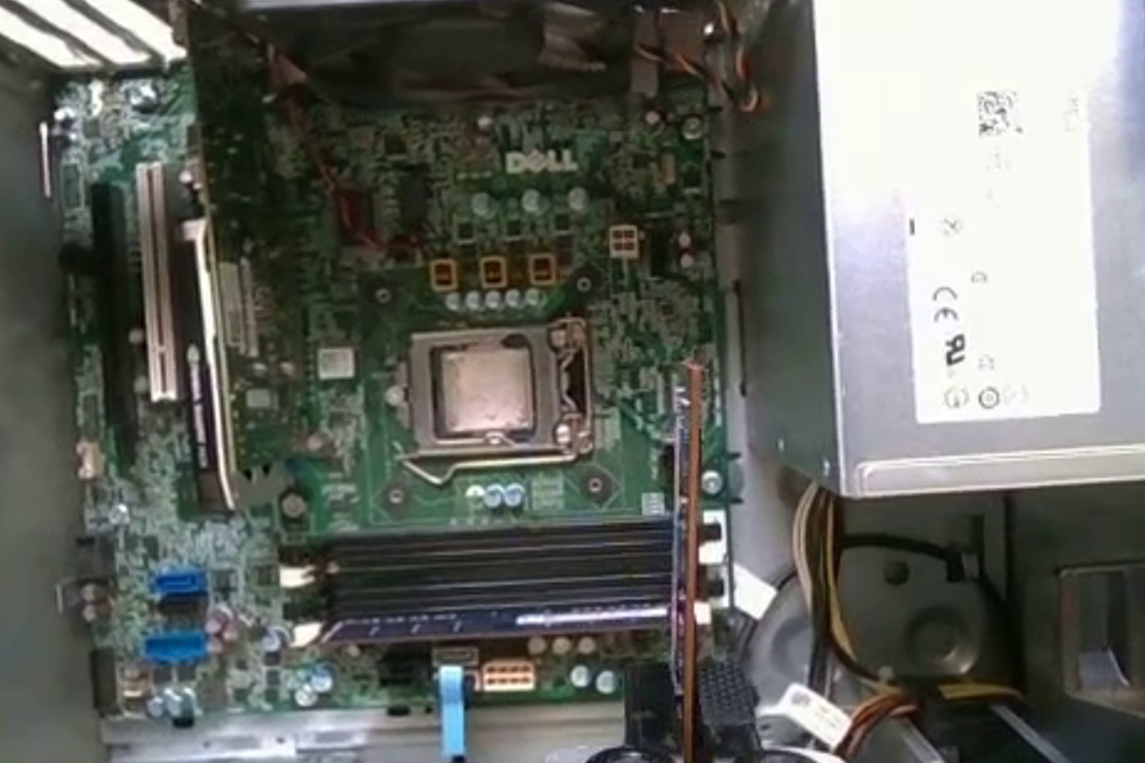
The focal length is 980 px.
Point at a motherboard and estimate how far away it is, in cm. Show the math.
Pixel: (385, 340)
Opposite edges: (75, 375), (717, 360)
Span in the image = √((717 - 75)² + (375 - 360)²) = 642 px
True span ≈ 24.2 cm
Depth = focal length · true span / span in the image = 980 · 24.2 / 642 = 36.9 cm
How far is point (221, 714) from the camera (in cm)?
37.8
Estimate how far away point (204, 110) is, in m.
0.297
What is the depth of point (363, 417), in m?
0.369
